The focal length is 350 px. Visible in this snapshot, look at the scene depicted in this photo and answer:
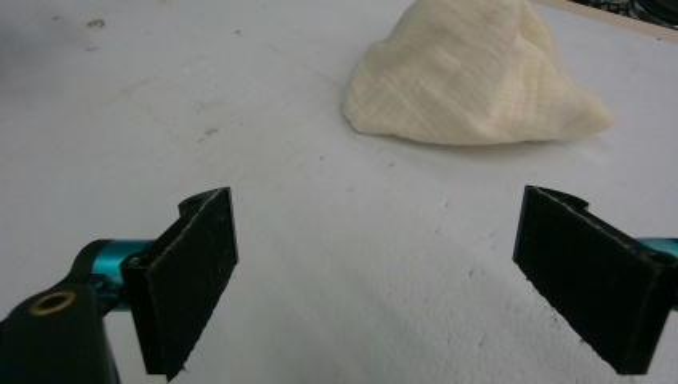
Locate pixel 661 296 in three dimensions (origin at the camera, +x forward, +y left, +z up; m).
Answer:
(0.062, -0.058, -0.019)

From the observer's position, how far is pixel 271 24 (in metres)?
0.341

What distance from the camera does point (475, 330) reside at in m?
0.151

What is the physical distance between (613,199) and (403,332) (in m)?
0.143

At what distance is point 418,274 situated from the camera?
0.553 ft

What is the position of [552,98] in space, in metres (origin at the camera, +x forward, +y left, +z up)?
(0.197, -0.122, 0.053)

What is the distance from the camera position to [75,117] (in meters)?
0.259

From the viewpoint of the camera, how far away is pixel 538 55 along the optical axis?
0.211 m

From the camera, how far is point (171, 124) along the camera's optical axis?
9.80 inches

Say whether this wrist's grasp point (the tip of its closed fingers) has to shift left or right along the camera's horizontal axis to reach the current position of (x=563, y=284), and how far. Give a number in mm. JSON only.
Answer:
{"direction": "right", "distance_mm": 44}

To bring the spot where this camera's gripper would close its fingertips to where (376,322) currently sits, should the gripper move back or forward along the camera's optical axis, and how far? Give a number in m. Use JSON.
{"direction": "forward", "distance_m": 0.043}

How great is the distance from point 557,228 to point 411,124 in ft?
0.462

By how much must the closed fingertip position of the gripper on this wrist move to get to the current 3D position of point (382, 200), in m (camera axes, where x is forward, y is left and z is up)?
(0.086, -0.016, 0.001)

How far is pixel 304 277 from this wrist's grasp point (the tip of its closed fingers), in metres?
0.072

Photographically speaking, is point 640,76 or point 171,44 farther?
point 171,44

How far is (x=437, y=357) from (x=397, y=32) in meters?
0.182

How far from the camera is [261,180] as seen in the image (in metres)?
0.212

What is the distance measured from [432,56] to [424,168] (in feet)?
0.219

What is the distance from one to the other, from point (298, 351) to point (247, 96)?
19.1 centimetres

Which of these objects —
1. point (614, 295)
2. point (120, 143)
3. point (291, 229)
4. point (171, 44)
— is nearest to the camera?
point (614, 295)

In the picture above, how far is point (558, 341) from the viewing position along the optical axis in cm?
14.6

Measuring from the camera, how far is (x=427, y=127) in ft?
0.694

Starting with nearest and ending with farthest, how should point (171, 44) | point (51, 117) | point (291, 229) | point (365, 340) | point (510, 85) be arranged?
1. point (365, 340)
2. point (291, 229)
3. point (510, 85)
4. point (51, 117)
5. point (171, 44)

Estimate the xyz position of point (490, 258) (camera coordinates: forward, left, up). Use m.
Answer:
(0.172, -0.075, -0.033)

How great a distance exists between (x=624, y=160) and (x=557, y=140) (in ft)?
0.125

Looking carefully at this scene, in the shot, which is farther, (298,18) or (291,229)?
(298,18)

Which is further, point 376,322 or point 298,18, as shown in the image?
point 298,18
